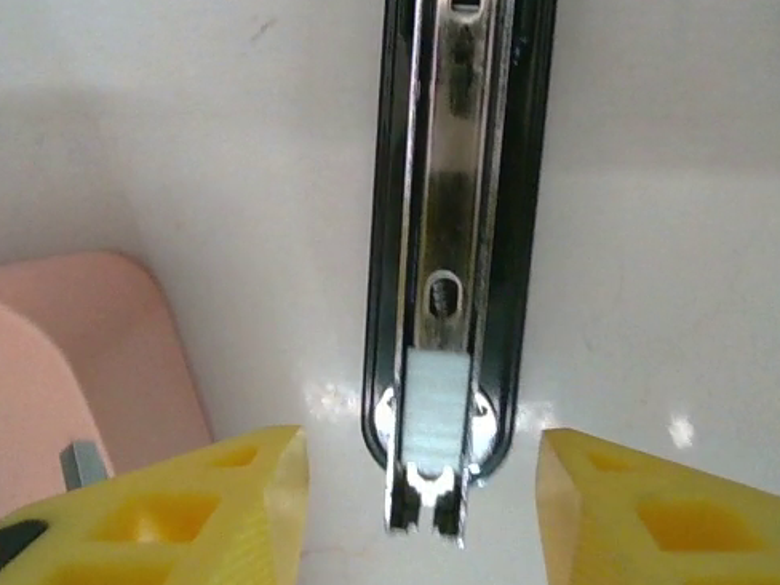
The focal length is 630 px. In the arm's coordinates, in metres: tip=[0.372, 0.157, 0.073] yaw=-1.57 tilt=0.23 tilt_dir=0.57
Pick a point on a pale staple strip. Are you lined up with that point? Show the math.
Pale staple strip: at (433, 400)
Where the gripper would land: (438, 378)
Error right in the image ≈ -0.001 m
Error up in the image ≈ -0.004 m
Image right, in the arm's axes = (cos(yaw), sin(yaw)) = (cos(-1.57), sin(-1.57)) = (0.001, -1.000)
Image up, in the arm's axes = (-sin(yaw), cos(yaw)) = (1.000, 0.001)
Move = error right · image right + error up · image up = -0.001 · (0.001, -1.000) + (-0.004) · (1.000, 0.001) = (-0.004, 0.001) m
Target = tip + move = (0.372, 0.157) + (-0.004, 0.001) = (0.368, 0.158) m
Distance to move = √((-0.004)² + 0.001²) = 0.004 m
Lined up (within 0.02 m)? 0.004 < 0.02, so yes
